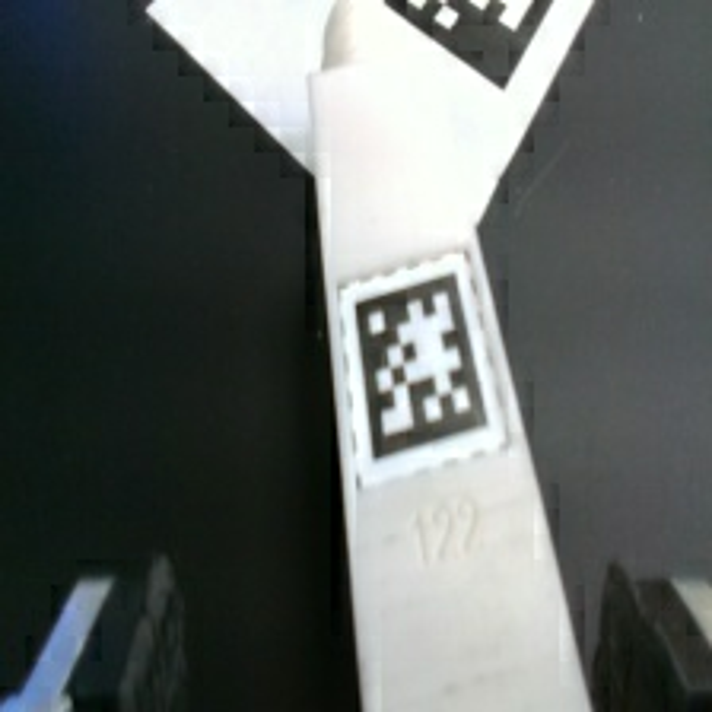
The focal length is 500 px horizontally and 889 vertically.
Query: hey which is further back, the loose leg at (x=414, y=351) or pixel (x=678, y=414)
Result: Pixel (x=678, y=414), it's more distant.
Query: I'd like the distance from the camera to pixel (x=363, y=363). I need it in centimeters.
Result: That's 8.8 cm.
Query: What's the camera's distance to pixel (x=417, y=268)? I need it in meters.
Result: That's 0.095 m.
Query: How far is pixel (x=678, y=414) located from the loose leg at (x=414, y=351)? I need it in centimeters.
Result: Straight line: 7.0 cm.
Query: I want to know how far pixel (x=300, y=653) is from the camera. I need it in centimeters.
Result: Around 10.3 cm.
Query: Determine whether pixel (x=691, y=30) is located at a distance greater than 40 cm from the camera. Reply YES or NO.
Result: NO.
